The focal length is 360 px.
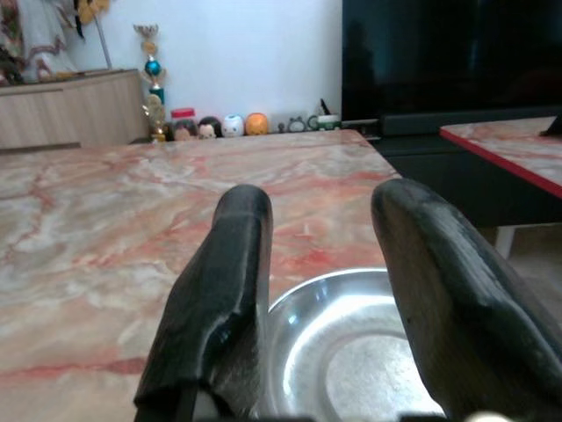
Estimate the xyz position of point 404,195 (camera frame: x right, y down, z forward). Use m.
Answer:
(0.029, -0.003, 0.083)

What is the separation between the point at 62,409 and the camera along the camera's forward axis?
24.2 cm

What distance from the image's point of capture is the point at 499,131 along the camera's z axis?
84.2 cm

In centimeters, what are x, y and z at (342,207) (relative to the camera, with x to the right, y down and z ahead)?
(8.9, 0.0, 50.5)

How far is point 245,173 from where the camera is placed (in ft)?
2.191

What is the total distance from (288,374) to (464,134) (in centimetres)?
79.1

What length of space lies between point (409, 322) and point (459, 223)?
2.6 cm

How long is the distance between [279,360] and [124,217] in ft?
1.201

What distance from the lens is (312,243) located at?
419mm

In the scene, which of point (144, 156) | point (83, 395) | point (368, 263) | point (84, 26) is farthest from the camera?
point (84, 26)

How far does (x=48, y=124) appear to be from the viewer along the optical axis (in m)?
1.042

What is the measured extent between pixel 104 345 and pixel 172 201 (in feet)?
0.995

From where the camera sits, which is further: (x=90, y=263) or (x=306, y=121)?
(x=306, y=121)

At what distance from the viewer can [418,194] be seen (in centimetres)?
8.1

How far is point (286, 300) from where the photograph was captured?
0.928 feet

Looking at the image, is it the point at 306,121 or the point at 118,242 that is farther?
the point at 306,121

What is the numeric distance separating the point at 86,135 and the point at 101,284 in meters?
0.889

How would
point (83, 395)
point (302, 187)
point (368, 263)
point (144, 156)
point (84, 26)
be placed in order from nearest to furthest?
point (83, 395), point (368, 263), point (302, 187), point (144, 156), point (84, 26)

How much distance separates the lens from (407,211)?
0.077m

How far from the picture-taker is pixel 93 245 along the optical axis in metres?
0.451

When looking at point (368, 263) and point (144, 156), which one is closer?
point (368, 263)

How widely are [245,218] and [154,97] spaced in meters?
1.581

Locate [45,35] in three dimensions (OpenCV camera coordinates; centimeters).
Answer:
(-82.6, -61.0, 126.3)
